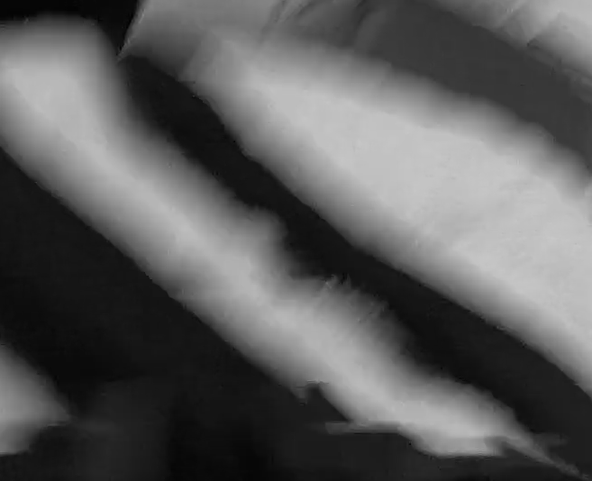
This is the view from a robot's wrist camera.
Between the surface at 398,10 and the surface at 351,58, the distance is 0.2 meters.
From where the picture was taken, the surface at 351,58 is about 2.0 meters away.
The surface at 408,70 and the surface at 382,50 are 0.1 meters apart.
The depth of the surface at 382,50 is 1.9 meters.
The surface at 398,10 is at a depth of 1.9 meters.
